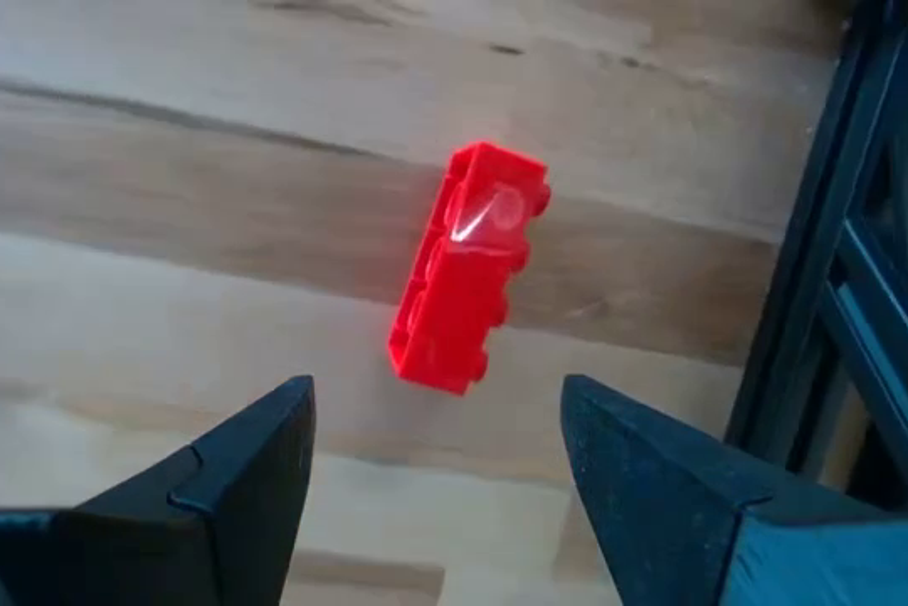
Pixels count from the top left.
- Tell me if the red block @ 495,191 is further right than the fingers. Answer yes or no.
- Yes
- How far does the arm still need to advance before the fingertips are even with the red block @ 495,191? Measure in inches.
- 2.0 inches
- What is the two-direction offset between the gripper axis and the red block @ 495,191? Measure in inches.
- Right by 0.7 inches, then up by 1.3 inches
